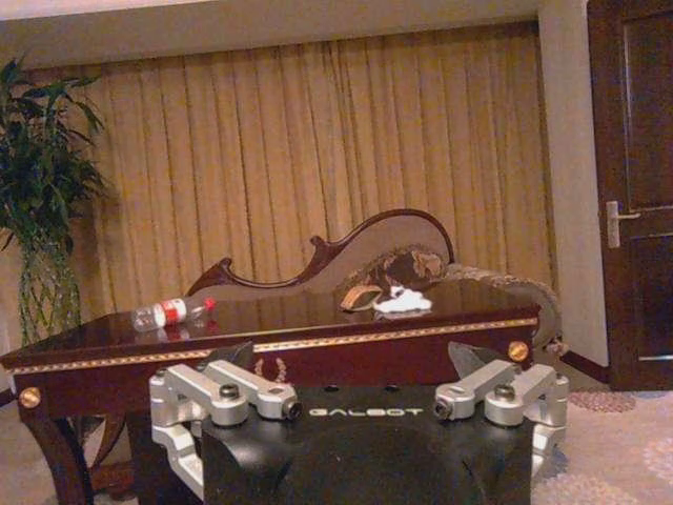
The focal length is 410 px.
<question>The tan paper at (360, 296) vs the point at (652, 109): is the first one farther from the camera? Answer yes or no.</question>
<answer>No</answer>
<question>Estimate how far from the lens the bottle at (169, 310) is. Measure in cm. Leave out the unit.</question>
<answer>101.4</answer>
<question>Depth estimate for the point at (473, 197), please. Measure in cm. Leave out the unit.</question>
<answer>300.4</answer>
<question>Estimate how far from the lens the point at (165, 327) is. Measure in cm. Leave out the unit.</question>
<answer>100.5</answer>
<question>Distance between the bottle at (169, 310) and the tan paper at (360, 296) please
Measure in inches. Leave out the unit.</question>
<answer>18.5</answer>
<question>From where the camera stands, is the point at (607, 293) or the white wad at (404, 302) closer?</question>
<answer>white wad at (404, 302)</answer>
